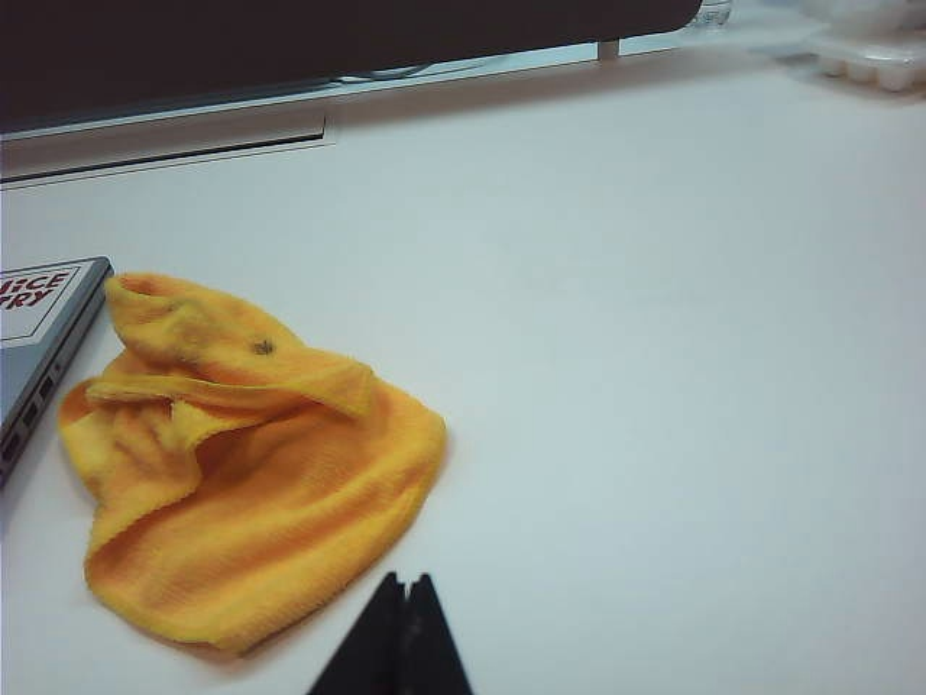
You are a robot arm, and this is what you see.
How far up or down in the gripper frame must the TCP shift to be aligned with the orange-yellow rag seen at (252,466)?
10.0 centimeters down

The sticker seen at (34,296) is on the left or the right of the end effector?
left

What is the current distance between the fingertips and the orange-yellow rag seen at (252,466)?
18.9 centimeters

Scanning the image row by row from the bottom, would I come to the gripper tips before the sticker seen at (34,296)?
yes

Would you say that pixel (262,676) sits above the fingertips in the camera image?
no

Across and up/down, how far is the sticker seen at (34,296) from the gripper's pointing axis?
25.1 centimeters left and 9.4 centimeters down

